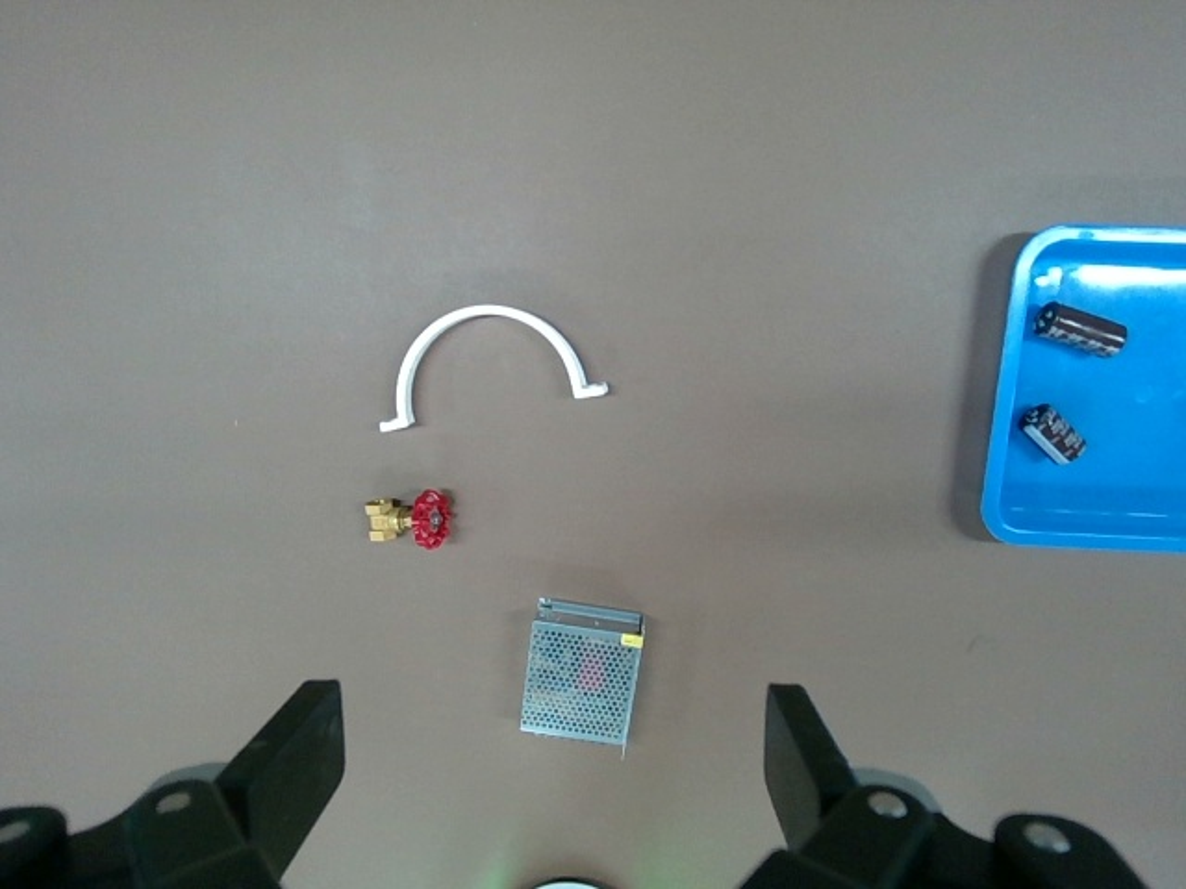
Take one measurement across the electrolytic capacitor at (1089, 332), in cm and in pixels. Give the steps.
True span ~ 6.8 cm
Edge pixels: (1039, 316), (1123, 344)
Span in pixels = sqrt((1123 - 1039)**2 + (344 - 316)**2) = 89 px
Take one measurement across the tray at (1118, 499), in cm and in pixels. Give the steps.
True span ~ 26.5 cm
Edge pixels: (1084, 226), (1084, 547)
Span in pixels = 547 - 226 = 321 px
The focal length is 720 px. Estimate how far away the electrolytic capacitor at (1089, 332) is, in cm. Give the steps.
Distance = focal length * true span / span in pixels = 720 * 6.8 / 89 = 55.0 cm
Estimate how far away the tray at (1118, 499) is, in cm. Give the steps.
Distance = focal length * true span / span in pixels = 720 * 26.5 / 321 = 59.4 cm
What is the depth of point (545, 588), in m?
0.668
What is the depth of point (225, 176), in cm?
61.3
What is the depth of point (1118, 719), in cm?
66.6
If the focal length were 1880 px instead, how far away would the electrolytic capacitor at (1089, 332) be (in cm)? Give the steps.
Distance = focal length * true span / span in pixels = 1880 * 6.8 / 89 = 143.6 cm
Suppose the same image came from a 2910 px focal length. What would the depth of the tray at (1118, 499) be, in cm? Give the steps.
Distance = focal length * true span / span in pixels = 2910 * 26.5 / 321 = 240.2 cm
